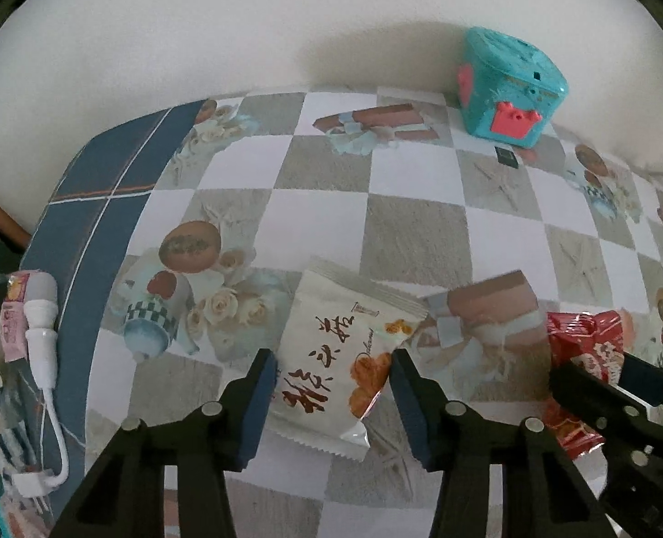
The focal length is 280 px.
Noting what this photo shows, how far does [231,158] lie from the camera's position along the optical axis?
20.7cm

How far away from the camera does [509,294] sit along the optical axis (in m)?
0.141

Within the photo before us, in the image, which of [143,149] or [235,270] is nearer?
[235,270]

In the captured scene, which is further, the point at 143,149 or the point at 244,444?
the point at 143,149

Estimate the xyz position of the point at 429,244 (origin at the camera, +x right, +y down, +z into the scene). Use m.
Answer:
(0.058, -0.015, 0.160)

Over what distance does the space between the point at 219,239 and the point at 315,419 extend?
127 mm

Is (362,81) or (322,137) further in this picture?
(362,81)

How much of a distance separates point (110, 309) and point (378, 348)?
0.191 meters

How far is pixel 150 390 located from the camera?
0.440 feet

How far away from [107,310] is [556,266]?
0.324 meters

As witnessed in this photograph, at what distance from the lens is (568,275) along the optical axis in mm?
141

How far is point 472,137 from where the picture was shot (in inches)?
7.88

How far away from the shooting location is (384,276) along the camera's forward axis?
6.04 inches

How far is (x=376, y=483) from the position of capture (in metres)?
0.107

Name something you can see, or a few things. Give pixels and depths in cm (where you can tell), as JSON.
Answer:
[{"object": "white snack packet", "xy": [336, 359], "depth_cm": 11.6}, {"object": "red packet", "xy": [582, 363]}]

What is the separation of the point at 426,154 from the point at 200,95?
0.875 ft

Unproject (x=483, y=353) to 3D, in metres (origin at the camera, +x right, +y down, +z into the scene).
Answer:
(0.082, 0.044, 0.130)

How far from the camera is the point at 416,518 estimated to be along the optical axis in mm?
95
